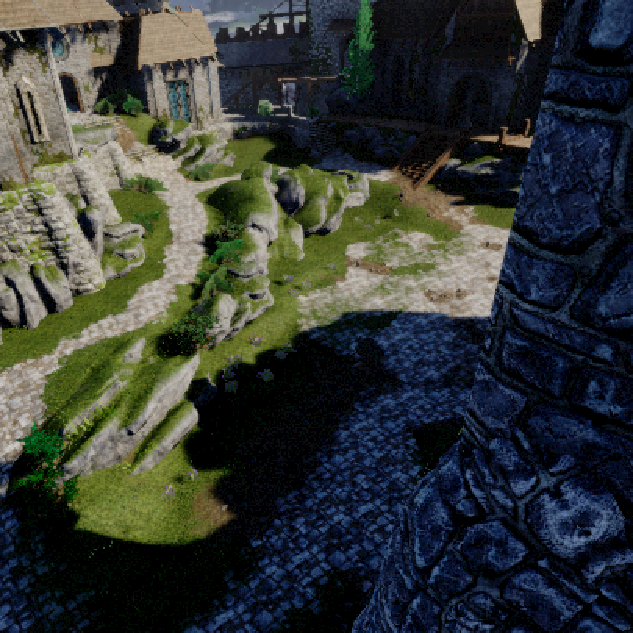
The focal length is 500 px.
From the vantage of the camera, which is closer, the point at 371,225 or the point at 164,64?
the point at 371,225

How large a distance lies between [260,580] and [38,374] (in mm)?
11522

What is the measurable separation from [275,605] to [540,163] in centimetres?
1328

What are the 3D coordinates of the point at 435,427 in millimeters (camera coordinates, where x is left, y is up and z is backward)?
(-4330, -4283, -19364)

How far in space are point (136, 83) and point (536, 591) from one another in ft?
154

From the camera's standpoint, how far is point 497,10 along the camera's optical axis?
38748mm

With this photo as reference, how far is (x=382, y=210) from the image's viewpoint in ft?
123

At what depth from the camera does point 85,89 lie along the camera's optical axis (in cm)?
4059

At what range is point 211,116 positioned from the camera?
49.9 m

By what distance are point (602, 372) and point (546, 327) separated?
0.44 meters

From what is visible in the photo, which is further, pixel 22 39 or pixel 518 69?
pixel 518 69

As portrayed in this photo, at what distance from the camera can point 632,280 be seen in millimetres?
3249

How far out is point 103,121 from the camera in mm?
39302

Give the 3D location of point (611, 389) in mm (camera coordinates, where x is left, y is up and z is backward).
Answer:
(-1889, -505, -3537)

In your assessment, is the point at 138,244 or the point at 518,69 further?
the point at 518,69

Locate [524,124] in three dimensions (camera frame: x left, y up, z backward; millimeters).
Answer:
(-14492, 13550, -40157)

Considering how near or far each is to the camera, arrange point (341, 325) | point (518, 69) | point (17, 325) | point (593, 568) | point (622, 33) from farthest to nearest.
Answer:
point (518, 69) > point (341, 325) > point (17, 325) > point (593, 568) > point (622, 33)

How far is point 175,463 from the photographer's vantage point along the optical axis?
16.9 meters

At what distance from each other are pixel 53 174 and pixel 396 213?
2247 cm

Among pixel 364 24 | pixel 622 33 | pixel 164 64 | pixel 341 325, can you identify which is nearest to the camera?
pixel 622 33

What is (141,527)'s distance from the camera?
47.8 ft

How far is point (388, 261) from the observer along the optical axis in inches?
1237

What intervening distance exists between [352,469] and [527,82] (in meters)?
35.2
